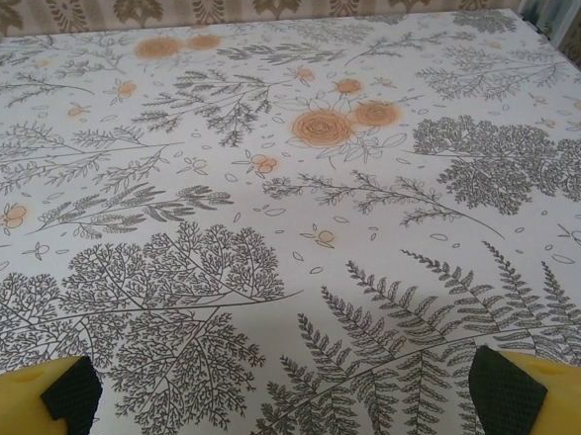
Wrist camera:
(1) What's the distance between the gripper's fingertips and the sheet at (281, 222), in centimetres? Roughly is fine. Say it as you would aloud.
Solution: twelve centimetres
